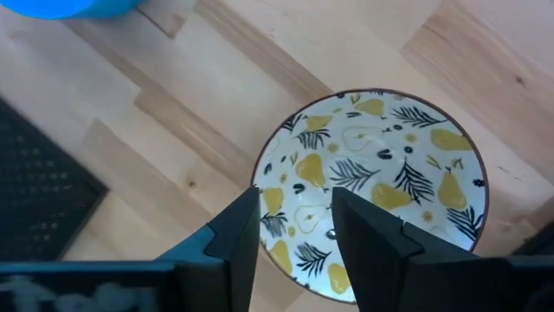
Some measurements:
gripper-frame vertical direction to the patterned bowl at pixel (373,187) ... down
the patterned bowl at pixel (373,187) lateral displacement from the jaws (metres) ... 0.05 to the right
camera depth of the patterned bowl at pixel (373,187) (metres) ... 0.19
